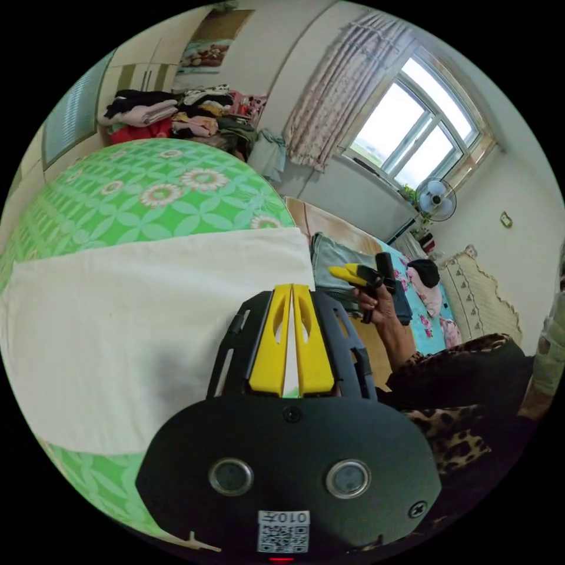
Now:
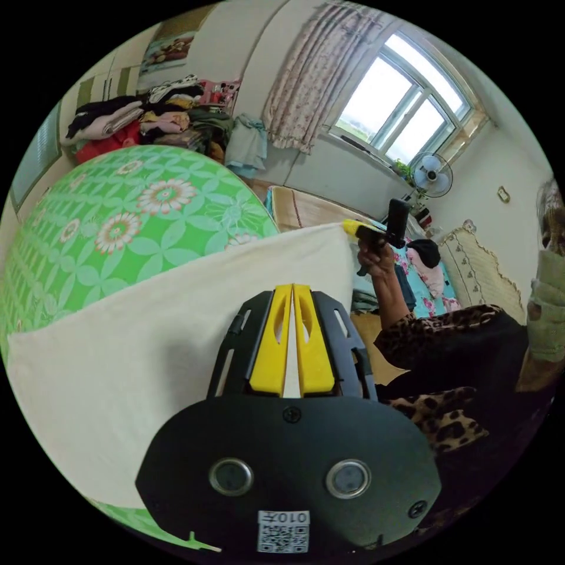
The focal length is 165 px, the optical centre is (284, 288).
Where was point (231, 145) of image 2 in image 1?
[253, 155]
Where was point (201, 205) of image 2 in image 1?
[233, 190]
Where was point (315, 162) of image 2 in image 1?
[328, 181]
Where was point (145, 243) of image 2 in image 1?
[185, 206]
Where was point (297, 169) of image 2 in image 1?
[310, 186]
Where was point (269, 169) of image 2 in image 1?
[284, 182]
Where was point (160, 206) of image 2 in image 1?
[199, 184]
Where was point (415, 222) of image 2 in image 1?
[418, 245]
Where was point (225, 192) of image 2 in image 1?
[252, 185]
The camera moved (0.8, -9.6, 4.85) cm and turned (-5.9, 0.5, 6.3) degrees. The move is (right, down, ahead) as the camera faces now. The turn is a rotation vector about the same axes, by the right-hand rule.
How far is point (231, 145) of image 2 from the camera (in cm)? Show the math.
Same point in image 1: (253, 155)
Lens distortion: too large to triangulate
Depth by eye ≈ 103.2 cm
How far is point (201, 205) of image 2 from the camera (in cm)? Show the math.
Same point in image 1: (233, 190)
Lens distortion: too large to triangulate
Depth by eye ≈ 27.9 cm
